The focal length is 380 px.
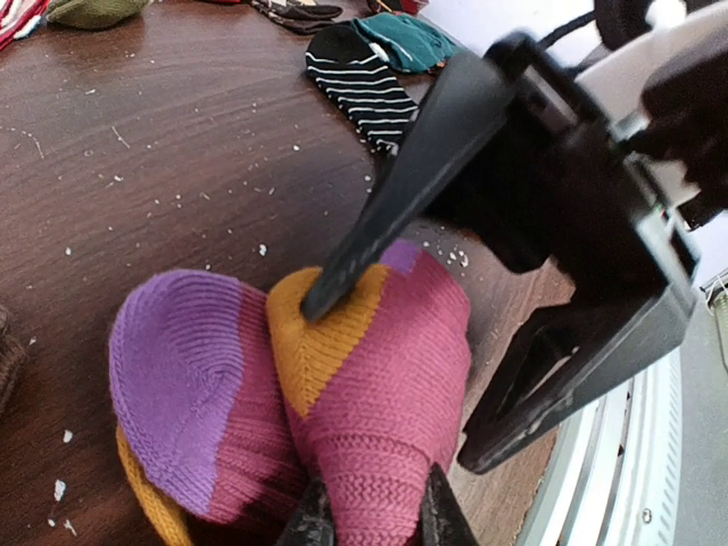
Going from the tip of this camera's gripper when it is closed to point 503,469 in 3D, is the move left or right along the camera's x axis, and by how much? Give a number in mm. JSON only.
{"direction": "right", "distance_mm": 53}

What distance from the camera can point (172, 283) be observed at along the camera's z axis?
8.6 centimetres

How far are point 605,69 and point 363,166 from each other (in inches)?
5.50

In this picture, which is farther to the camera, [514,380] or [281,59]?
[281,59]

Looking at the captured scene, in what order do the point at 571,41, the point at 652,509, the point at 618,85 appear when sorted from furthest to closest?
the point at 571,41 → the point at 652,509 → the point at 618,85

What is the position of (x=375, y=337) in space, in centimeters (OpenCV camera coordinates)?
(0.0, 1.2, 9.0)

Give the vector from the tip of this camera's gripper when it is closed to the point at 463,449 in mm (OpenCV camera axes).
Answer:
(26, -3, 12)

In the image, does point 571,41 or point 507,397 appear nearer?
point 507,397

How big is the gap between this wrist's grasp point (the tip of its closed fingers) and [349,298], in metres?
0.049

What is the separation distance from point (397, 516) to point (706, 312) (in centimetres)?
71.8

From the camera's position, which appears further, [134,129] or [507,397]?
[134,129]

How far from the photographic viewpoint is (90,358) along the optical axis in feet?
0.299

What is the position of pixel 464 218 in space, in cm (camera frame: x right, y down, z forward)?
(3.6, -2.6, 14.9)

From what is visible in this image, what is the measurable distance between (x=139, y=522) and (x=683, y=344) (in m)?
0.485

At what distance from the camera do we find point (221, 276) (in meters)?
0.104

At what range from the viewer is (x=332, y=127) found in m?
0.213

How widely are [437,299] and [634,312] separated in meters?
0.057

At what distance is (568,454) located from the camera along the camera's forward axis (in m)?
0.163

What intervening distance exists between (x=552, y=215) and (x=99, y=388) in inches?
5.85

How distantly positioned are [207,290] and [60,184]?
87 millimetres

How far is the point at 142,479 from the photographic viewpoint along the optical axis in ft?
0.215

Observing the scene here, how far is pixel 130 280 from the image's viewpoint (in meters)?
0.110

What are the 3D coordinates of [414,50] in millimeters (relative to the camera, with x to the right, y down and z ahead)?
(39, -227, 324)

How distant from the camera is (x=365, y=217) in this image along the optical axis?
0.304 ft

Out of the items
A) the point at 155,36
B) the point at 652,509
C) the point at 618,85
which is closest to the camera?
the point at 618,85

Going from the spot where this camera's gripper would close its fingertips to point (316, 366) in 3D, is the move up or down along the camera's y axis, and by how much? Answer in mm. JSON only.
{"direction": "up", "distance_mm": 33}

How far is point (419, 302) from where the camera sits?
9.8cm
